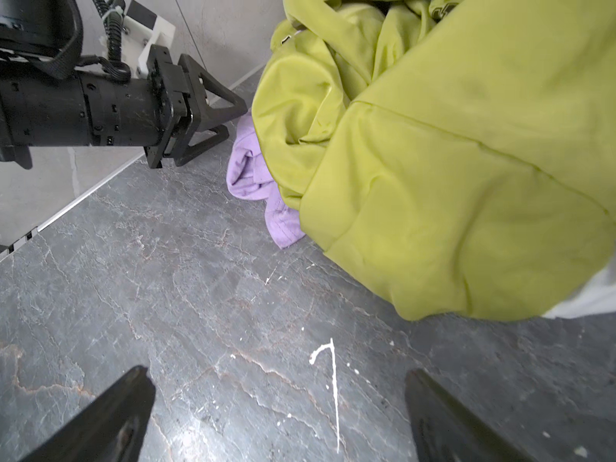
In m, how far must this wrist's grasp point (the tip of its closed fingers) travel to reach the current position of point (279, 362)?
0.131

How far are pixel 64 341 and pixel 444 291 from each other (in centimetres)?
35.5

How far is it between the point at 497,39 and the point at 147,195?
36.2 cm

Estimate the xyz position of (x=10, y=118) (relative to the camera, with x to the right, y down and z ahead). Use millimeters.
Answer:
(-199, -71, 151)

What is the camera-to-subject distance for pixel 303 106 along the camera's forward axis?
0.232m

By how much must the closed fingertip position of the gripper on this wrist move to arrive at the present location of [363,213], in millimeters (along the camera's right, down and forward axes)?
(49, -62, 91)

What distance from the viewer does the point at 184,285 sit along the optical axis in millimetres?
254

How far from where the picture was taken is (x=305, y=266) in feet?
0.810

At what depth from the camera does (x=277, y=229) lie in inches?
10.25

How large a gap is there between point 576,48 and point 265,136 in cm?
20.4

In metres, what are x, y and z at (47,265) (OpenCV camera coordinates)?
(-0.328, 0.040, 0.290)

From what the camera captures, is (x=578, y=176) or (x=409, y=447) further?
(x=409, y=447)

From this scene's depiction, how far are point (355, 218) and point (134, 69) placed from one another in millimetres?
244

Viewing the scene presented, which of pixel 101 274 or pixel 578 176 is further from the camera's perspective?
pixel 101 274

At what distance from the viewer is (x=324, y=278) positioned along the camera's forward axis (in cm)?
23.9

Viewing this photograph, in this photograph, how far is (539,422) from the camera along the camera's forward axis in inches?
7.18

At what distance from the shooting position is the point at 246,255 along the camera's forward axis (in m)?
0.260

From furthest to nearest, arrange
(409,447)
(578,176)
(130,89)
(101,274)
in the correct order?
1. (101,274)
2. (130,89)
3. (409,447)
4. (578,176)

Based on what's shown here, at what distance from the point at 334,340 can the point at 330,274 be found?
0.173 ft

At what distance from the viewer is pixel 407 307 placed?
18.7cm

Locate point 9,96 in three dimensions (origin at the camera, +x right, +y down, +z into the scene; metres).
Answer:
(-0.196, -0.083, 0.148)

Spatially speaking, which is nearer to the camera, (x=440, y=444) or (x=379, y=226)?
(x=440, y=444)

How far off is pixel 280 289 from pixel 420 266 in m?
0.123

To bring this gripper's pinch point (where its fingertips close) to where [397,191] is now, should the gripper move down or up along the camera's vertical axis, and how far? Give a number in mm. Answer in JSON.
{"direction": "up", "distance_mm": 74}

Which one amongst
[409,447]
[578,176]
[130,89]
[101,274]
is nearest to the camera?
[578,176]

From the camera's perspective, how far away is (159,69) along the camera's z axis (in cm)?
21.1

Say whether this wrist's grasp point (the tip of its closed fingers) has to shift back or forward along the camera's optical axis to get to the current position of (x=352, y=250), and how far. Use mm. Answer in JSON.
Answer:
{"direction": "forward", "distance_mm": 94}
